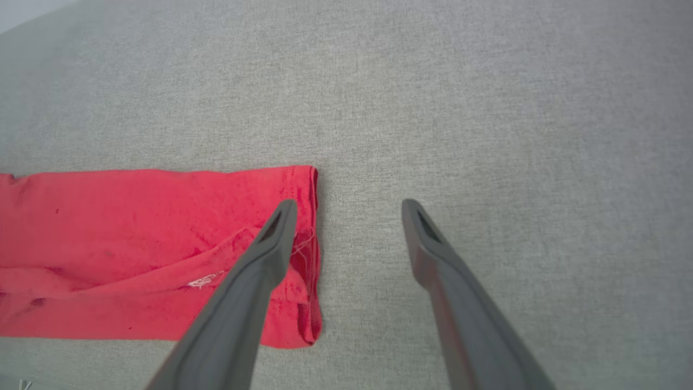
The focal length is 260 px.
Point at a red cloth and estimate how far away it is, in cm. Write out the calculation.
Pixel: (126, 240)
Edges: (160, 170), (160, 338)
Apparent size = 338 - 170 = 168 px
Real size: about 12.5 cm
Distance = focal length * real size / apparent size = 260 * 12.5 / 168 = 19.3 cm
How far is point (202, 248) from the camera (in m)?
0.179
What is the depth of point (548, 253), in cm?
15.4
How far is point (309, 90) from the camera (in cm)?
20.8
